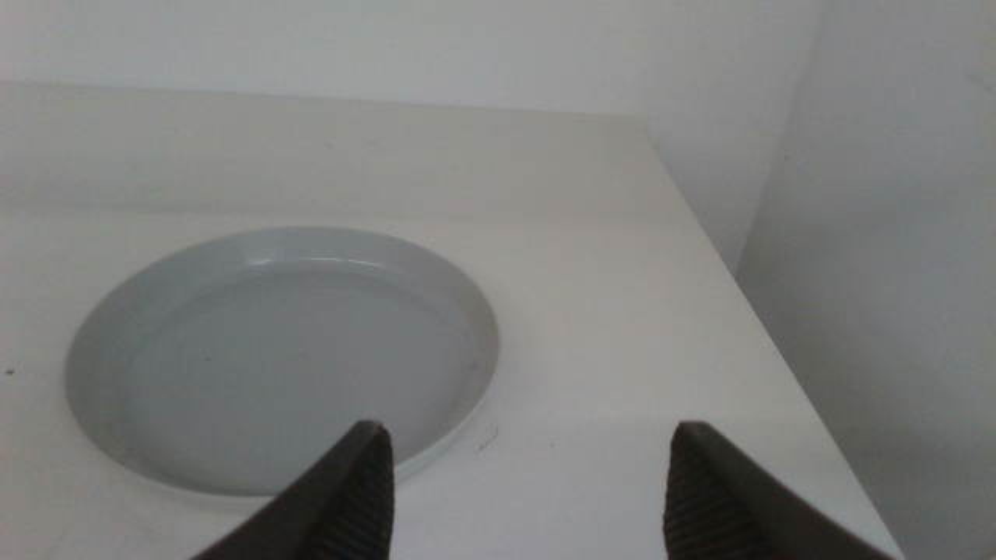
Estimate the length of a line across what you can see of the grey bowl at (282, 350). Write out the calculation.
True size ≈ 18.5 cm
Edge pixels: (70, 410), (488, 306)
Apparent size = sqrt((488 - 70)^2 + (410 - 306)^2) = 431 px
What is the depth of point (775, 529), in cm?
8.2
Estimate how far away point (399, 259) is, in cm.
39.4
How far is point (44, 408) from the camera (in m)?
0.300
